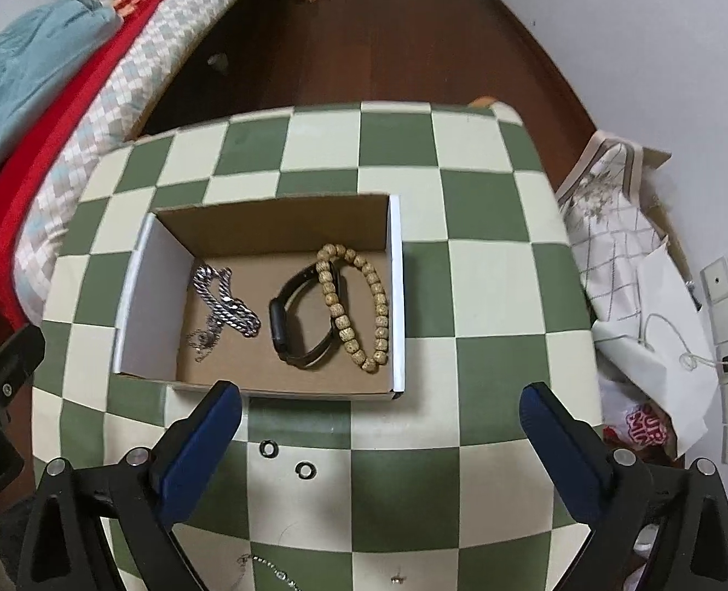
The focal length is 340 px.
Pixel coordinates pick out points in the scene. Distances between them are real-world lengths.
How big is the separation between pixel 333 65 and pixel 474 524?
4.480ft

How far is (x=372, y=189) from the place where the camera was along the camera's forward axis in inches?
11.39

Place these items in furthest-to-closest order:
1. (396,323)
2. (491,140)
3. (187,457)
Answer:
(491,140) > (396,323) > (187,457)

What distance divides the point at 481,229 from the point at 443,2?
1.93 meters

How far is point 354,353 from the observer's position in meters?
0.22

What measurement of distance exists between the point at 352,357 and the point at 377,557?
0.493ft

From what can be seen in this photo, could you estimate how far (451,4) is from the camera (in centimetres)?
131.1

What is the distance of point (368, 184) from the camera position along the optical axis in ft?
0.96

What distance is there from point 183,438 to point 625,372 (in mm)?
637

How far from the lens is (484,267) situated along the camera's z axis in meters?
0.26

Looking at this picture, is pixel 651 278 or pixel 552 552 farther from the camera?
pixel 651 278

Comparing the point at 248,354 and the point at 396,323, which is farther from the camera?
the point at 248,354

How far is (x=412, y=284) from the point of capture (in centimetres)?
25.7

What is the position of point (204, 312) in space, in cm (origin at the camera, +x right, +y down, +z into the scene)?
(-13.0, 1.4, 25.4)

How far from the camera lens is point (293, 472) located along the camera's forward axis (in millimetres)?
211

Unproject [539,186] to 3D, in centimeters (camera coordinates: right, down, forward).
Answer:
(17.0, -10.6, 28.6)

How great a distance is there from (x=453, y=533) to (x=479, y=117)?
394mm

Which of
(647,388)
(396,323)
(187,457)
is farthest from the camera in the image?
(647,388)

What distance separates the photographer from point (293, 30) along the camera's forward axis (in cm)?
120.5

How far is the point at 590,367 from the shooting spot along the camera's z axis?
22.5 cm

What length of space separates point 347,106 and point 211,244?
0.688 feet

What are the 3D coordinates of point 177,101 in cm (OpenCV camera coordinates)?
(-76.3, -77.1, 104.3)

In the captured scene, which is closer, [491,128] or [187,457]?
[187,457]
